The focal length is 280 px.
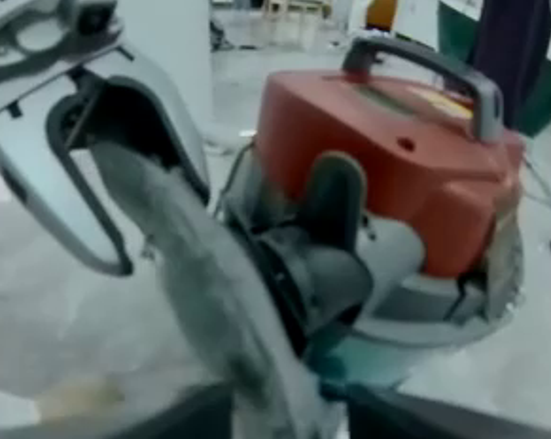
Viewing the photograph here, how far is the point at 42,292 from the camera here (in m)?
0.519

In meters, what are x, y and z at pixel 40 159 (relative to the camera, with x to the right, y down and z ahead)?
(-0.103, -0.028, 0.106)

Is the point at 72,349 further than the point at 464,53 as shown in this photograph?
No

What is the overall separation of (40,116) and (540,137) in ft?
8.382

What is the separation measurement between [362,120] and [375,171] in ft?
0.105

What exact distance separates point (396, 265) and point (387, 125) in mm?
79

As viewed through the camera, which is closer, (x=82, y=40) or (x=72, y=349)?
(x=82, y=40)

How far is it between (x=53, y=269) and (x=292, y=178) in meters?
0.666

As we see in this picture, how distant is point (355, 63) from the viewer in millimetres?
233

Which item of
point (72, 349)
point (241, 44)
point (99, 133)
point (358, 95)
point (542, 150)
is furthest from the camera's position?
point (241, 44)

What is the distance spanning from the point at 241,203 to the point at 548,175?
5.643 ft

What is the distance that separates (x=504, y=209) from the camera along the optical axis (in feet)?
0.513

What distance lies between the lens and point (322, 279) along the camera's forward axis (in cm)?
13.3

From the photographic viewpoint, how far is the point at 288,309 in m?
0.133

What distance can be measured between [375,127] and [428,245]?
0.247ft

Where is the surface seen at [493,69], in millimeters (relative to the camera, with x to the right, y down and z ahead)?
(663, -483, 704)

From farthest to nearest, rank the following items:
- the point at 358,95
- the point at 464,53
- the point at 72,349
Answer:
the point at 464,53 → the point at 72,349 → the point at 358,95

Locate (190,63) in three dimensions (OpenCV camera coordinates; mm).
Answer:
(-284, -524, 886)

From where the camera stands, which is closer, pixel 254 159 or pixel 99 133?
pixel 99 133

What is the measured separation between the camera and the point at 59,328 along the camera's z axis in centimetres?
46.8

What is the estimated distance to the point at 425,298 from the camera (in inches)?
6.48

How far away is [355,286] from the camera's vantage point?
5.53 inches

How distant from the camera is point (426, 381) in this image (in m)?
0.435
